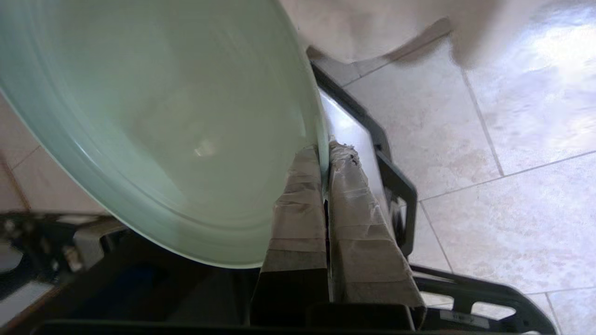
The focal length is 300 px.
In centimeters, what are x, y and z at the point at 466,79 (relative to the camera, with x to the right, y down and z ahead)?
(33.3, -17.9, 59.5)

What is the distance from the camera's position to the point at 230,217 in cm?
21.1

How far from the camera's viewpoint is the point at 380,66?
0.640 meters

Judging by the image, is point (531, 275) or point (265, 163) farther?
point (531, 275)

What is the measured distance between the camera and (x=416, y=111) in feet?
2.144

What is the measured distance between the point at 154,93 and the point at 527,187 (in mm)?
747

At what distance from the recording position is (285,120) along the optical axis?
0.158m

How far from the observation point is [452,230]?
2.447 ft

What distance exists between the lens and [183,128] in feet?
0.655

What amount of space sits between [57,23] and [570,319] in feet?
3.574

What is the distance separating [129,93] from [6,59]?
5.8 centimetres

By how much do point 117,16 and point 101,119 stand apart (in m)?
0.071

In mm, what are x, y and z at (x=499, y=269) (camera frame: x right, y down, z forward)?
(506, 257, 753)

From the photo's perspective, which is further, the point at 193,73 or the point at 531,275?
the point at 531,275

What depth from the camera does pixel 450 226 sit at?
744 millimetres

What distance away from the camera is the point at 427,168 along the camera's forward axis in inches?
27.53

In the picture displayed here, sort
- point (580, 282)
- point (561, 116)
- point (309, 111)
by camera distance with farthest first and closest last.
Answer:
point (580, 282) → point (561, 116) → point (309, 111)

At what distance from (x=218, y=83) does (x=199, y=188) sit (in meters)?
0.082

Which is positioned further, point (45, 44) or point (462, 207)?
point (462, 207)

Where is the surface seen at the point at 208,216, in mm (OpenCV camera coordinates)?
(-67, 35, 217)

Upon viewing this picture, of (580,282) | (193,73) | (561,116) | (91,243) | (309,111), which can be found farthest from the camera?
(580,282)

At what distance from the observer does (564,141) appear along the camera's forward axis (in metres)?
0.580

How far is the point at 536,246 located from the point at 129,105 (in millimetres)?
859
